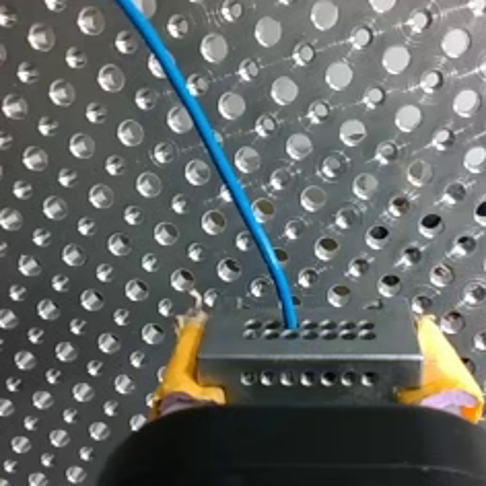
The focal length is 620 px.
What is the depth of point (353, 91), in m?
0.217
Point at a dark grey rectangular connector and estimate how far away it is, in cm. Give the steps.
Pixel: (340, 361)
Edges: (200, 354), (421, 354)
Span in pixels = 421 − 200 = 221 px
Physical span ≈ 4.0 cm
Distance from the camera = focal length × physical span ÷ span in pixels = 620 × 4.0 ÷ 221 = 11.2 cm
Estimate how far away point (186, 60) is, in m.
0.220
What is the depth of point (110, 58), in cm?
22.3
